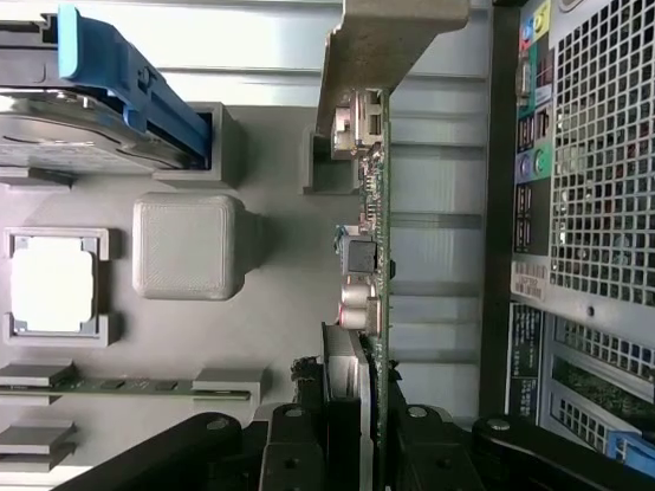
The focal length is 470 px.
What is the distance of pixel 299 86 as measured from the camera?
265 millimetres

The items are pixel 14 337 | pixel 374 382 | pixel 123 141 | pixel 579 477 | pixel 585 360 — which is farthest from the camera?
pixel 14 337

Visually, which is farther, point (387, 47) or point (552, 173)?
point (552, 173)

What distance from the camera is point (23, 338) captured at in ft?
0.813

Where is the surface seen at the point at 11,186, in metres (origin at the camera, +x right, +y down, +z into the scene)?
(-0.179, -0.034, 0.258)

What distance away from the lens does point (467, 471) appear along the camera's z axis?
8.3cm

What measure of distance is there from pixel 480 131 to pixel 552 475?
0.214 metres

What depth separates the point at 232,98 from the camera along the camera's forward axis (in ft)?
0.871

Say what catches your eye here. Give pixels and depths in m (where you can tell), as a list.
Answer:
- gpu (378, 273)
- silver end bracket (390, 24): 0.092 m
- blue handle (133, 84): 0.128 m
- tray (274, 331): 0.265 m

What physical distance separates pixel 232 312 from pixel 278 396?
5.5cm

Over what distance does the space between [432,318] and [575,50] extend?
152mm

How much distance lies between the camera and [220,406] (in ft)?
0.830

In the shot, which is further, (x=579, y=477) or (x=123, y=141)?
(x=123, y=141)

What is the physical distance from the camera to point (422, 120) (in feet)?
0.874

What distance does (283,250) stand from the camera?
0.865 ft

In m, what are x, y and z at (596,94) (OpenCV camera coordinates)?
(0.106, -0.060, 0.183)

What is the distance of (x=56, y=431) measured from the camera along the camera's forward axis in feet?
0.838

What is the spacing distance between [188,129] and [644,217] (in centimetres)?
17.5
